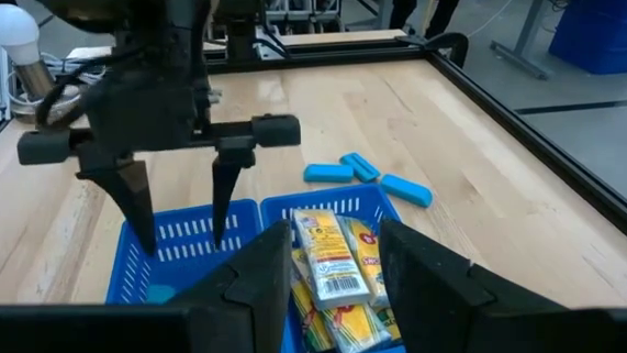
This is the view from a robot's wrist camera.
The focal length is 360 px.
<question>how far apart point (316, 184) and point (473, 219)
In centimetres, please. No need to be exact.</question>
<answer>18 cm</answer>
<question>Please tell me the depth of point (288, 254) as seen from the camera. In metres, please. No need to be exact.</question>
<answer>0.09 m</answer>
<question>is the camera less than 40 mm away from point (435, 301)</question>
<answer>no</answer>
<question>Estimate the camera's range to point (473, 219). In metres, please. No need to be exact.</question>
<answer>0.38 m</answer>
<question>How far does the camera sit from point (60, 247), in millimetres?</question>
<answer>341 mm</answer>
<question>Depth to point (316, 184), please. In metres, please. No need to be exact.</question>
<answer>0.43 m</answer>
